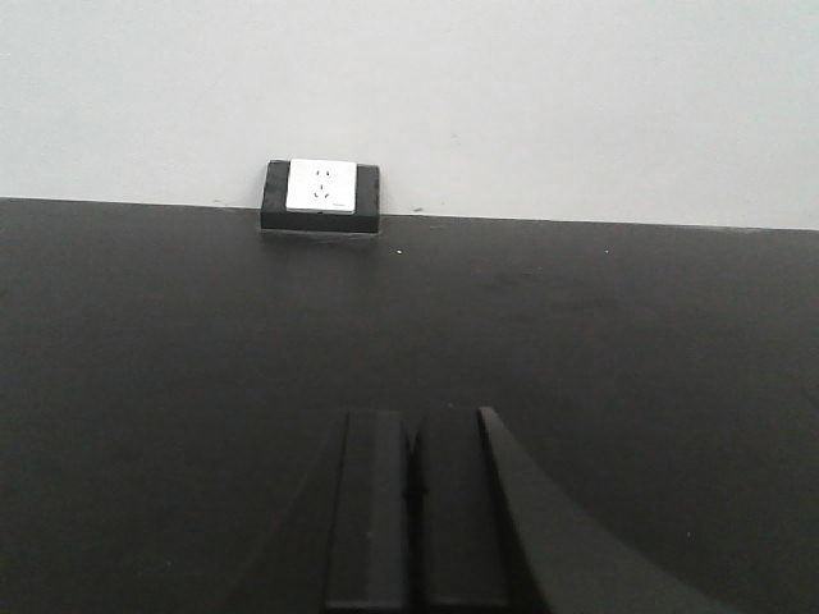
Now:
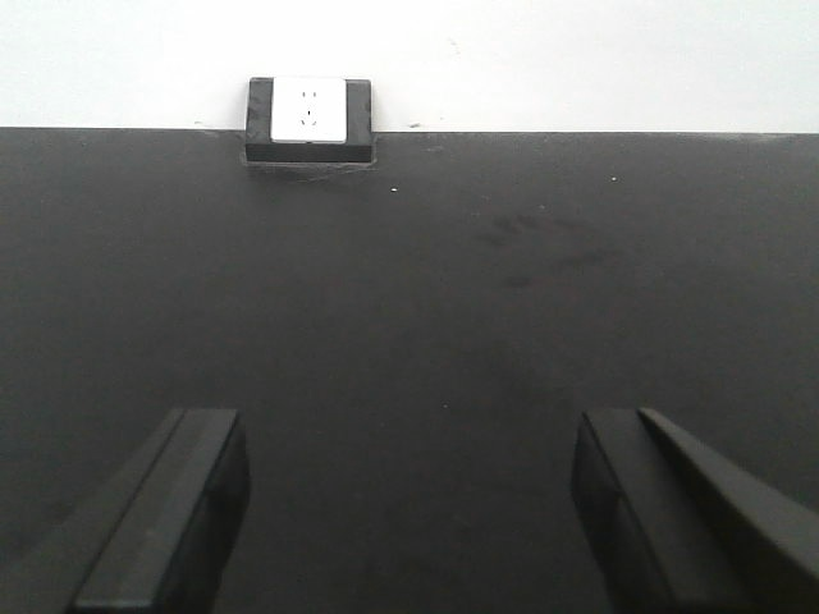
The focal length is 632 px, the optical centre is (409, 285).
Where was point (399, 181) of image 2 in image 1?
[404, 246]
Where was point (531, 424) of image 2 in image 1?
[536, 420]
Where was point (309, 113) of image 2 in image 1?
[321, 187]
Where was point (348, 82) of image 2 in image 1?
[359, 165]
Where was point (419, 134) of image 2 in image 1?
[422, 217]
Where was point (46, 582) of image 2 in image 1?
on the gripper
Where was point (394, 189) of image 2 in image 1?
[399, 252]
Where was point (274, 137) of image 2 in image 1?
[288, 206]
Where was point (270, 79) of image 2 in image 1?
[287, 162]
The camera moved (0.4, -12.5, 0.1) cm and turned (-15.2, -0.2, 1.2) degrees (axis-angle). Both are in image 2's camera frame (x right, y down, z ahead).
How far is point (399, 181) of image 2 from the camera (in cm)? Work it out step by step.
Same point in image 1: (404, 246)
Lens distortion: small
Corrected for the turn = (404, 246) rotated by (15.2, 0.2, -1.2) degrees = (403, 71)
Parallax in y = 71 - 181 = -110 px
Pixels from centre = 71 - 285 = -214 px
Depth = (focal length * move down - pixels from centre * move ahead) / parallax = (632 * (-12.5) - (-214) * 0.1) / (-110) = (-7900 - (-21.4)) / (-110) = -7878.6 / (-110) = 71.6 cm
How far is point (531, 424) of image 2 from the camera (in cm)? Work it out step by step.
Same point in image 1: (536, 420)
Lens distortion: small
Corrected for the turn = (536, 420) rotated by (15.2, 0.2, -1.2) degrees = (537, 248)
Parallax in y = 248 - 424 = -176 px
Pixels from centre = 248 - 285 = -37 px
Depth = (focal length * move down - pixels from centre * move ahead) / parallax = (632 * (-12.5) - (-37) * 0.1) / (-176) = (-7900 - (-3.7)) / (-176) = -7896.3 / (-176) = 44.9 cm
